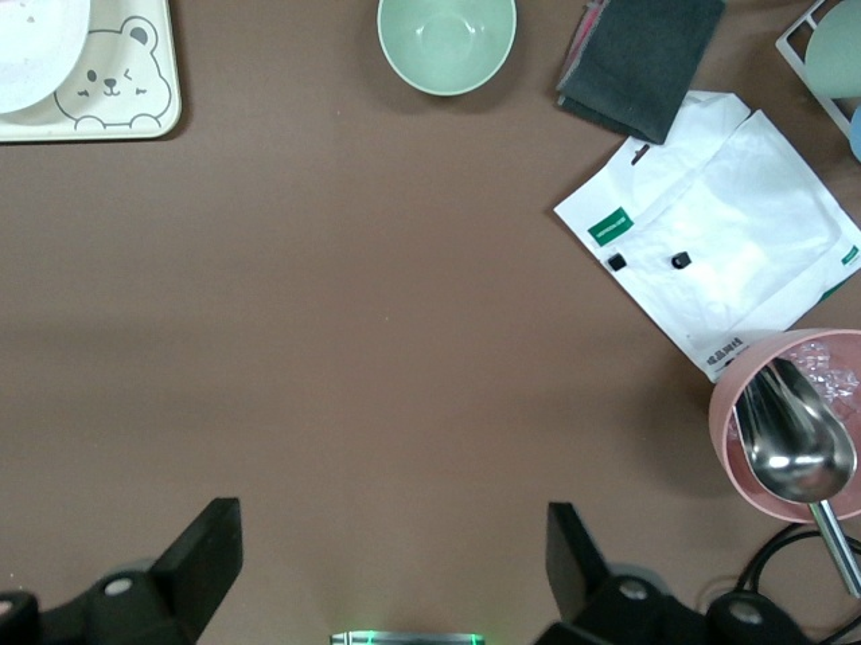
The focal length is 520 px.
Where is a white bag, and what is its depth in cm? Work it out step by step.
Location: (724, 195)
Opposite edges: (635, 297), (798, 156)
Size in pixels = √((798 - 635)² + (297 - 156)²) = 216 px
Real size ≈ 20.9 cm
Distance = focal length · real size / size in pixels = 520 · 20.9 / 216 = 50.3 cm
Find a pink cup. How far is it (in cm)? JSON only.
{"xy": [770, 503], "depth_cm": 51.5}
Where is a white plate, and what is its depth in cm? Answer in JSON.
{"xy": [43, 32], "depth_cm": 49.2}
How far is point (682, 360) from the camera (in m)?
0.569
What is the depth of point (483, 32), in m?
0.478
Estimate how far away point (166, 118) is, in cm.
51.2
